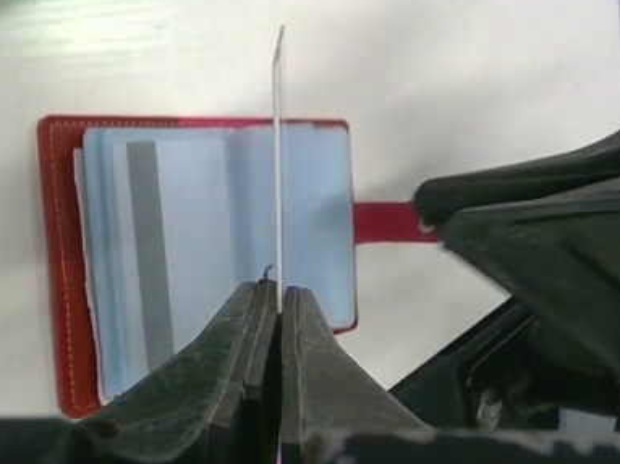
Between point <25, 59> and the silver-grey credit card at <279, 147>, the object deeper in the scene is the silver-grey credit card at <279, 147>.
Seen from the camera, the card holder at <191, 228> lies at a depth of 26.9cm.
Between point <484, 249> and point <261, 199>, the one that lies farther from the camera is point <261, 199>.
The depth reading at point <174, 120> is 26.9cm.
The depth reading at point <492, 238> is 20.7cm.
